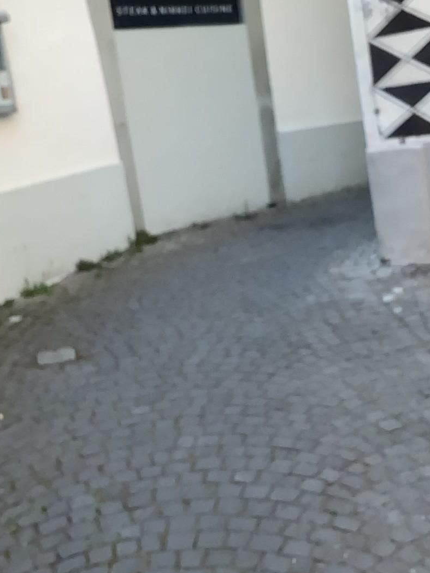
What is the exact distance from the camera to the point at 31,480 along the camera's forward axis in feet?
9.40

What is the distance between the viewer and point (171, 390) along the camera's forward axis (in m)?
3.50

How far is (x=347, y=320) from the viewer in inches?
161

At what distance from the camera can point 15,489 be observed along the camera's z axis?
2821mm

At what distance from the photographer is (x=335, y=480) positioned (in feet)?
8.70

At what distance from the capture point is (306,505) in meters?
2.53

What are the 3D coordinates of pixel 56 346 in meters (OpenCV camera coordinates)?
(-0.74, 0.27, 4.20)

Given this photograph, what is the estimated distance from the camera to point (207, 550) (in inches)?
92.7

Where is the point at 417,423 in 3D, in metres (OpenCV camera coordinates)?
(0.67, 0.45, 2.96)

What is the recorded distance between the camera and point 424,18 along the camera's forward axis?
439 centimetres

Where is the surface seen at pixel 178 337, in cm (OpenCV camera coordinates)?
(-16, 23, 415)

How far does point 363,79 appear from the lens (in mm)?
4742
